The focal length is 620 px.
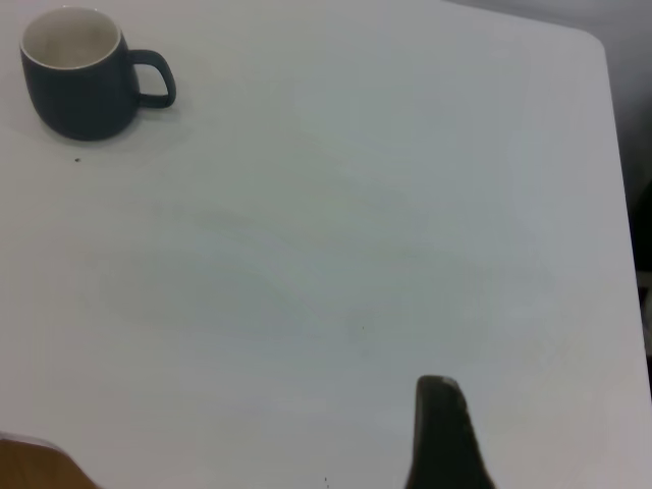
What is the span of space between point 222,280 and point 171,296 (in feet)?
0.142

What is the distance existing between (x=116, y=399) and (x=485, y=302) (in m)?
0.310

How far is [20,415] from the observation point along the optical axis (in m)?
0.449

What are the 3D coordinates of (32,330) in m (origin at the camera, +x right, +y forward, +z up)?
(-0.222, 0.482, -0.062)

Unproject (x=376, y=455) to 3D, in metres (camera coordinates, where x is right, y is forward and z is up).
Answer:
(0.041, 0.462, -0.153)

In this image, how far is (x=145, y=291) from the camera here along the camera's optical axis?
508mm

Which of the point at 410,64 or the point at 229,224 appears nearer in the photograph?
the point at 229,224

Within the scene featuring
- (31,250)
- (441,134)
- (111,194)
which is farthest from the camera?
(441,134)

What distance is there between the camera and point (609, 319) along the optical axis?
54.1 cm

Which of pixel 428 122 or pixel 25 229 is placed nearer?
pixel 25 229

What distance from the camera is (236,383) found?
0.478 meters

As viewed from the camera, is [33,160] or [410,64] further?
[410,64]

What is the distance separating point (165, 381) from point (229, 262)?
113mm

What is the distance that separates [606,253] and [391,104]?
0.831 feet

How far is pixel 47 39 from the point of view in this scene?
541 millimetres

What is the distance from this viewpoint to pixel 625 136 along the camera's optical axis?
0.902m

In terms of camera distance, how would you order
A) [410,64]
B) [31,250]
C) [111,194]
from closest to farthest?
[31,250], [111,194], [410,64]

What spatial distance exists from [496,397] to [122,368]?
292 mm

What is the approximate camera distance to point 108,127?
569mm

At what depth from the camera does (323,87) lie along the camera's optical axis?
25.34 inches

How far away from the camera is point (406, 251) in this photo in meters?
0.554

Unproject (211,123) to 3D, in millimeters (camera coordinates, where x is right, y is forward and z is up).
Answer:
(-106, 604, 123)

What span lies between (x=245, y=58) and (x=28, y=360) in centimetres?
36.5
